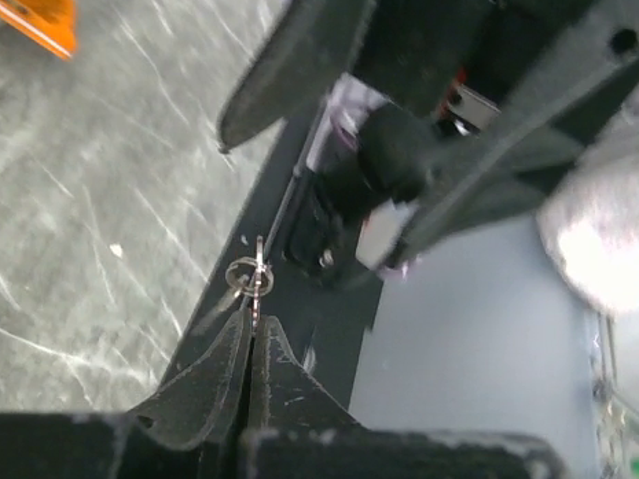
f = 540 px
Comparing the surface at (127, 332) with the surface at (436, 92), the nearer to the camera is the surface at (436, 92).
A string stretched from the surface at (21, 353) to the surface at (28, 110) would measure 184 mm.
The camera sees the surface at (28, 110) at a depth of 385 mm.
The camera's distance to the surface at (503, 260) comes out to 728 mm.
